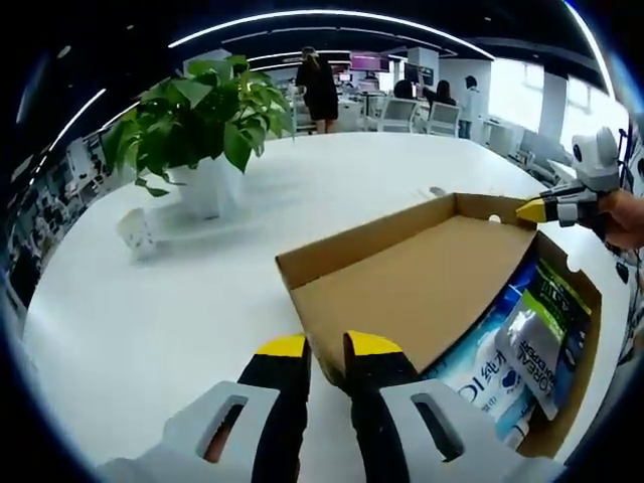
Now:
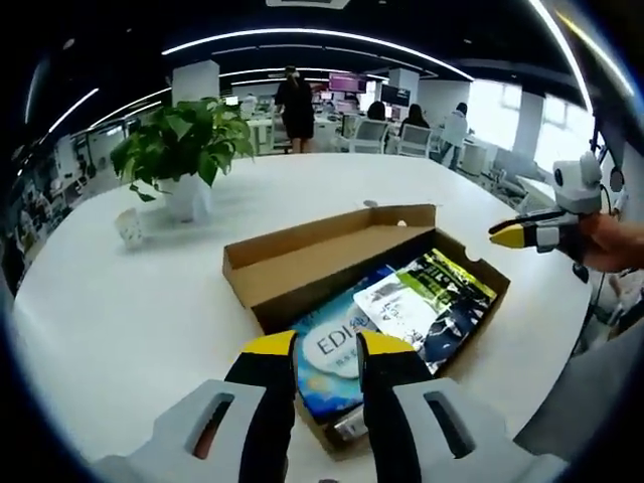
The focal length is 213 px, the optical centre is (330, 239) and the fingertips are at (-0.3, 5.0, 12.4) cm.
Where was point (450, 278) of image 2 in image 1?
[561, 295]
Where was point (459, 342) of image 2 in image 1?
[574, 372]
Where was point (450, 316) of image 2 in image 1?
[567, 344]
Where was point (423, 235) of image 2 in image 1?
[532, 243]
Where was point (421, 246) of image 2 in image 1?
[531, 255]
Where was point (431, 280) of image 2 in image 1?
[550, 301]
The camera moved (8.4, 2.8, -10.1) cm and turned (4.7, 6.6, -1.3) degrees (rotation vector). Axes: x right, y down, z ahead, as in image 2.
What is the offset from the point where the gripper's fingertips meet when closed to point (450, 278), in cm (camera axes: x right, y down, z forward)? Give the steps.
Match in image 1: (561, 295)
Lens distortion: too large to triangulate
Depth by eye ≈ 24.2 cm
Right of the camera ≈ 15.6 cm
Down from the camera ≈ 5.0 cm
From the fingertips = (right, down, depth) - fingertips = (15.6, 5.0, 24.2) - (-0.3, 5.0, 12.4) = (15.9, 0.0, 11.8) cm
Would closing now pinch that exact spot? no
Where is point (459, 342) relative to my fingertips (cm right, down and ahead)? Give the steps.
Match in image 1: (574, 372)
Lens distortion: too large to triangulate
Depth by eye ≈ 17.3 cm
Right of the camera ≈ 13.5 cm
Down from the camera ≈ 10.8 cm
From the fingertips = (right, down, depth) - fingertips = (13.5, 10.8, 17.3) - (-0.3, 5.0, 12.4) = (13.8, 5.8, 4.9) cm
Would closing now pinch that exact spot? no
